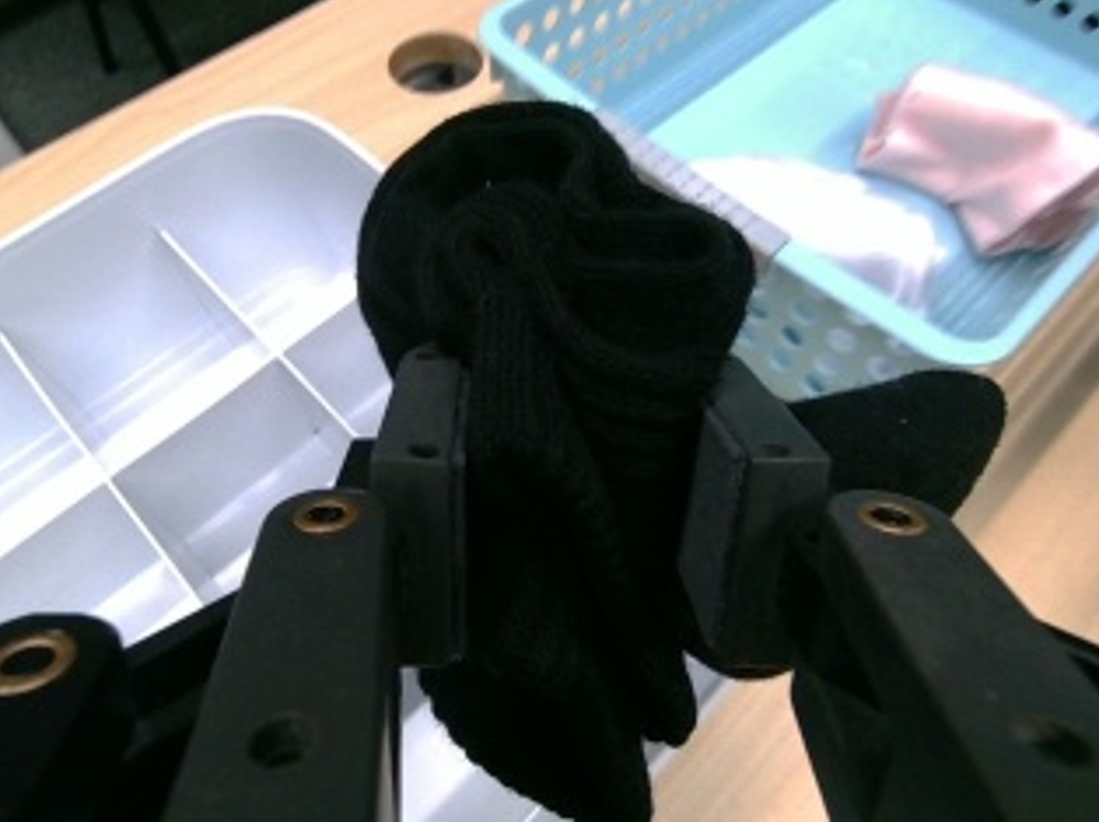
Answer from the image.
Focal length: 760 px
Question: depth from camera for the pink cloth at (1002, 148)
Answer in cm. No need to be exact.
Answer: approx. 30 cm

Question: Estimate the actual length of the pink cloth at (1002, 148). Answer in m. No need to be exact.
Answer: approx. 0.09 m

